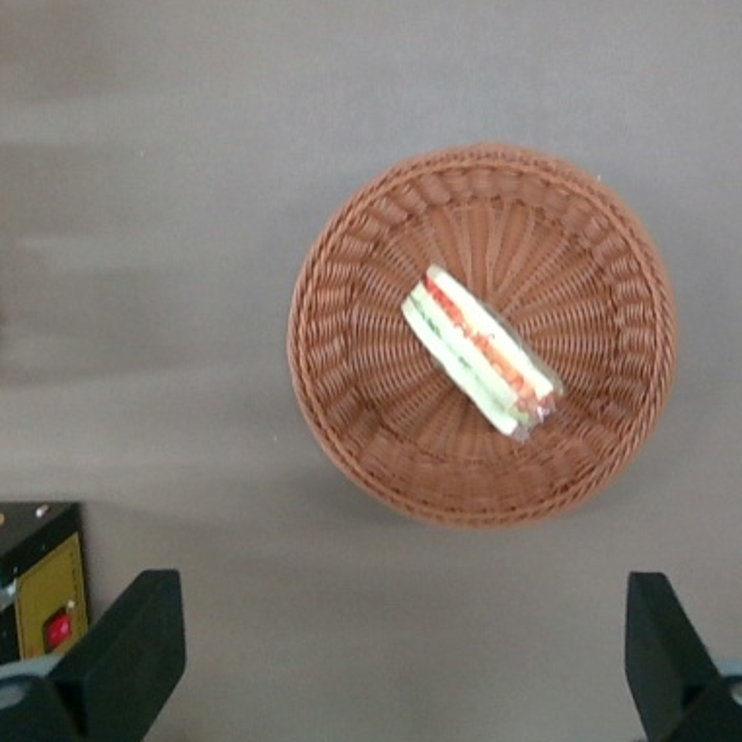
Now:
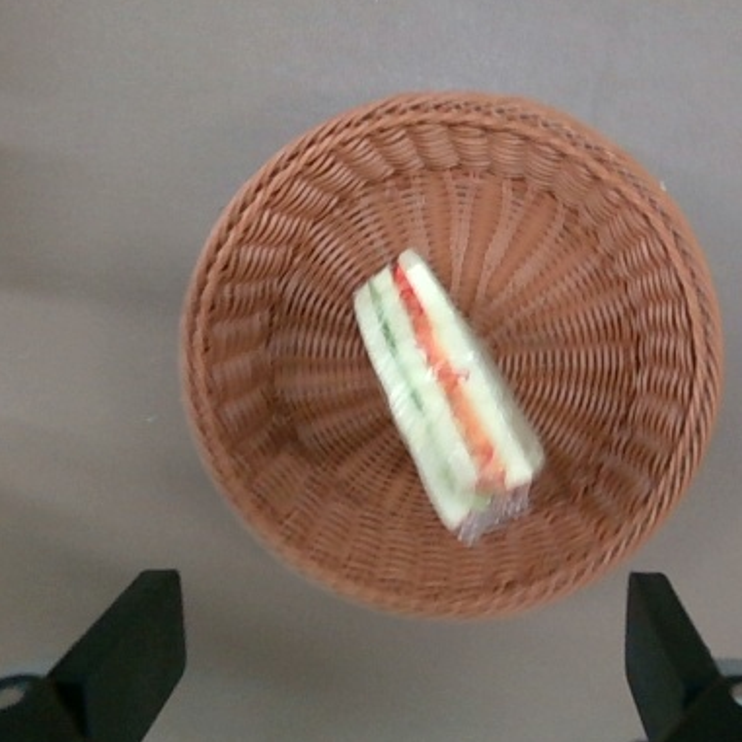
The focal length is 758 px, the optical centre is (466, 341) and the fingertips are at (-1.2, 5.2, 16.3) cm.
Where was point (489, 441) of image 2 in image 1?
[519, 373]
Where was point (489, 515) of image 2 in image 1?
[532, 421]
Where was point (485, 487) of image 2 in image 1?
[524, 404]
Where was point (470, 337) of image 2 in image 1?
[490, 312]
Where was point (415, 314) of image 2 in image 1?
[448, 306]
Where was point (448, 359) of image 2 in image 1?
[478, 328]
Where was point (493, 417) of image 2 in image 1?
[518, 357]
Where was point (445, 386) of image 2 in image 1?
[480, 346]
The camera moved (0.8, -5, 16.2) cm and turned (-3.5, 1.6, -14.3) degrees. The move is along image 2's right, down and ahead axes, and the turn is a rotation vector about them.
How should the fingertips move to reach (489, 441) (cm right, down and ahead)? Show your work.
Match in image 1: (519, 373)
Lens distortion: small
With the camera's turn undone = (519, 373) rotated by (3.5, -1.6, 14.3) degrees = (494, 337)
Disparity in y = 337 − 441 = -104 px
Pixels from centre = 337 − 341 = -4 px
Depth = (focal length × move down − pixels from centre × move ahead) / disparity = (758 × (-5) − (-4) × 16.2) / (-104) = (-3790 − (-64.8)) / (-104) = -3725.2 / (-104) = 35.8 cm
Right of the camera = (x − centre x) × depth / focal length = (489 − 466) × 35.8 / 758 = 1.1 cm
Down from the camera = (y − centre y) × depth / focal length = (441 − 341) × 35.8 / 758 = 4.7 cm
Offset = (right, down, depth) − fingertips = (1.1, 4.7, 35.8) − (-1.2, 5.2, 16.3) = (2.3, -0.5, 19.5) cm
Would the fingertips close on that exact spot? no
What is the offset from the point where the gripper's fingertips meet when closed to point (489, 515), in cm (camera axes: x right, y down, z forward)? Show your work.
Match in image 1: (532, 421)
Lens distortion: small
With the camera's turn undone = (532, 421) rotated by (3.5, -1.6, 14.3) degrees = (495, 386)
Disparity in y = 386 − 515 = -129 px
Pixels from centre = 386 − 341 = 45 px
Depth = (focal length × move down − pixels from centre × move ahead) / disparity = (758 × (-5) − 45 × 16.2) / (-129) = (-3790 − 729) / (-129) = -4519 / (-129) = 35.0 cm
Right of the camera = (x − centre x) × depth / focal length = (489 − 466) × 35.0 / 758 = 1.1 cm
Down from the camera = (y − centre y) × depth / focal length = (515 − 341) × 35.0 / 758 = 8.0 cm
Offset = (right, down, depth) − fingertips = (1.1, 8.0, 35.0) − (-1.2, 5.2, 16.3) = (2.3, 2.8, 18.7) cm
Would the fingertips close on that exact spot? no
